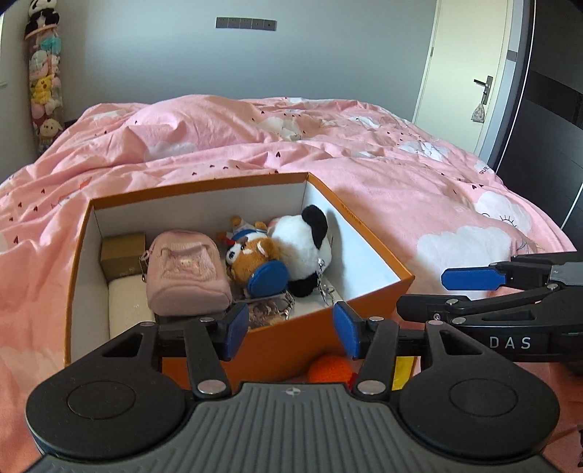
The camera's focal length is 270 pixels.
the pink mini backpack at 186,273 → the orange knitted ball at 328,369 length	17.1 centimetres
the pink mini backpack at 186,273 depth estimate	26.7 centimetres
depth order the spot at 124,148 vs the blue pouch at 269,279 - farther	the spot at 124,148
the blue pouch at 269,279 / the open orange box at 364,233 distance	11.5 centimetres
